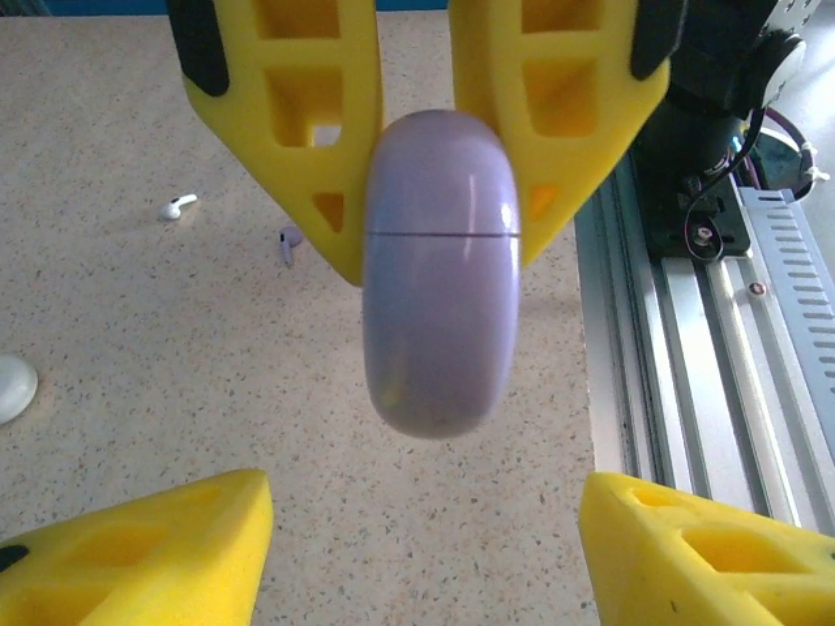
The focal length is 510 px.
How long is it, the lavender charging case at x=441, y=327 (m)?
0.043
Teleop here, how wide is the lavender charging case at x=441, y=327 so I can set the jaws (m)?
0.019
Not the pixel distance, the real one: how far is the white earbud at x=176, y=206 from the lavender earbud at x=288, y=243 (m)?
0.108
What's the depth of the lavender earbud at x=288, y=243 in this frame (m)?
0.389
